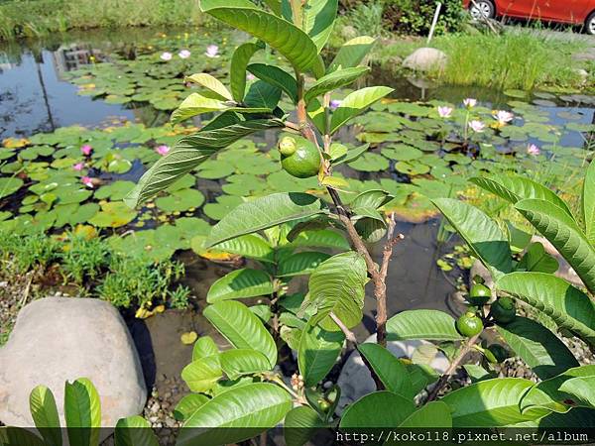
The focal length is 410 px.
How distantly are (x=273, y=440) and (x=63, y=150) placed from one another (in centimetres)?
294

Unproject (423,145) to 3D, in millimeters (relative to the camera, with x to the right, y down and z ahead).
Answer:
(1113, -685, 3611)

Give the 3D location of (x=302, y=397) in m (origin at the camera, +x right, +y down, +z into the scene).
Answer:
(0.01, 0.29, 0.69)

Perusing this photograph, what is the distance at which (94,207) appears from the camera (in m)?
2.70

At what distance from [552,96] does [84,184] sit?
5194 millimetres

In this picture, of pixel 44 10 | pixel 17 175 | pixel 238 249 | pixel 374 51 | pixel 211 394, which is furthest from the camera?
pixel 44 10

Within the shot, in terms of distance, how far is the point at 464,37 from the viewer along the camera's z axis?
6.21 metres

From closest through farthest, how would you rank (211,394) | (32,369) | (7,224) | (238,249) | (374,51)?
(211,394)
(238,249)
(32,369)
(7,224)
(374,51)

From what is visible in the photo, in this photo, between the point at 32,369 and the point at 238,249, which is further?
the point at 32,369

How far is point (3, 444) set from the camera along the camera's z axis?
1.86ft

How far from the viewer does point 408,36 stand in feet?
24.2

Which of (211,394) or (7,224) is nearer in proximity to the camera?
(211,394)

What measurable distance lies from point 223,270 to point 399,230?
3.90ft

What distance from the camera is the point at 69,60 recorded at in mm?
6172

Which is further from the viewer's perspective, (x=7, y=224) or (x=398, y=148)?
(x=398, y=148)

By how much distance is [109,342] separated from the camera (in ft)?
5.38

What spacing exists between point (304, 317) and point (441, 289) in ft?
5.47

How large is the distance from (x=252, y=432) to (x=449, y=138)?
3.74 m

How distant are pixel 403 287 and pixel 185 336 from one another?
1.22 meters

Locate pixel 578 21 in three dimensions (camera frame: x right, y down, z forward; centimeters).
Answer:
(496, -356, 724)

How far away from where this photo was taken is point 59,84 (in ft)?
17.4

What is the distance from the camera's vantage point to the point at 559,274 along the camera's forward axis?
6.44ft

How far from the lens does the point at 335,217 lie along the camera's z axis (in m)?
0.58
